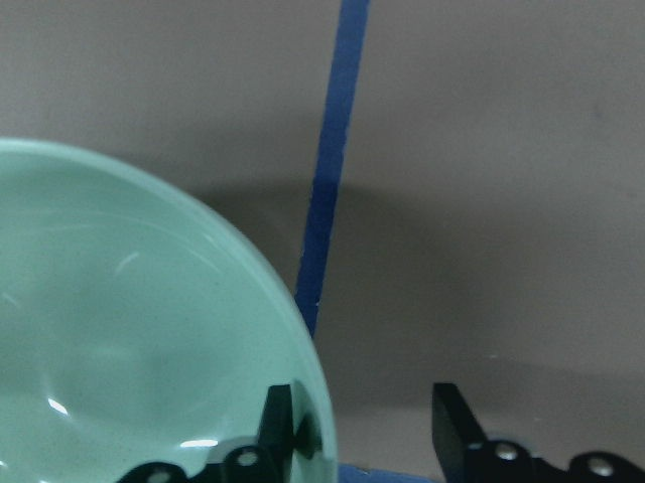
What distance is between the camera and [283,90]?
0.167 meters

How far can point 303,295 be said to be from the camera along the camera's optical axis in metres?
0.177

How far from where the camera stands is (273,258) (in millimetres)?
175

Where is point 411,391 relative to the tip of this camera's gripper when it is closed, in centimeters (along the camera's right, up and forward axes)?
(2.1, 0.0, 2.1)

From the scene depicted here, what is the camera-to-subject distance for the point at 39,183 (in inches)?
6.16

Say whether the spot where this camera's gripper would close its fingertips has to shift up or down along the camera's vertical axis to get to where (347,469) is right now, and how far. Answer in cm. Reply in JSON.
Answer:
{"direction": "down", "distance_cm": 3.2}

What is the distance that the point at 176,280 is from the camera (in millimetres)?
173

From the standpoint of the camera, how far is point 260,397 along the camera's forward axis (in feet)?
0.573

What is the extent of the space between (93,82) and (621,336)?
216mm

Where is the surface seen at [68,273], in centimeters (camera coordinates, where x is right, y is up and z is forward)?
(-9.5, -1.1, 17.2)

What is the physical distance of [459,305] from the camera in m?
0.175

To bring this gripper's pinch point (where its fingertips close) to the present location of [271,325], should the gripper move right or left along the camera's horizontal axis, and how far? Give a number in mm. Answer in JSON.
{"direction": "left", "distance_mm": 32}

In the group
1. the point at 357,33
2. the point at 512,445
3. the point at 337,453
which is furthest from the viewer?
the point at 337,453

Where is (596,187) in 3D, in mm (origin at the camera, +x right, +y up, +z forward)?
(97, 20, 167)

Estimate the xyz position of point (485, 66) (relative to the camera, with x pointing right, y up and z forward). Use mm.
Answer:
(56, 62, 163)

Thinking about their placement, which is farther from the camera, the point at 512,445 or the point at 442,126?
the point at 442,126

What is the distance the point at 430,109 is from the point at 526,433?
129 mm

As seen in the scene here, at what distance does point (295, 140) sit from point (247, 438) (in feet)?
0.366

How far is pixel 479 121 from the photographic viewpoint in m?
0.165

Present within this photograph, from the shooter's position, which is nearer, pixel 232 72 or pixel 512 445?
pixel 512 445

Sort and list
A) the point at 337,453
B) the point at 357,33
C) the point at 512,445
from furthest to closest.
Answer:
the point at 337,453 > the point at 357,33 > the point at 512,445

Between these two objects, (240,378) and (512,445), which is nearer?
(512,445)

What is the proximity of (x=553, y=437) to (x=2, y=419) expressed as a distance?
0.211 meters

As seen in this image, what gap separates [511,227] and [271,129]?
94 millimetres

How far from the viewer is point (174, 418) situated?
181 mm

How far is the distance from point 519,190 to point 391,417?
0.099 metres

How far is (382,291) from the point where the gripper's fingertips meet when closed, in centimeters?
4.3
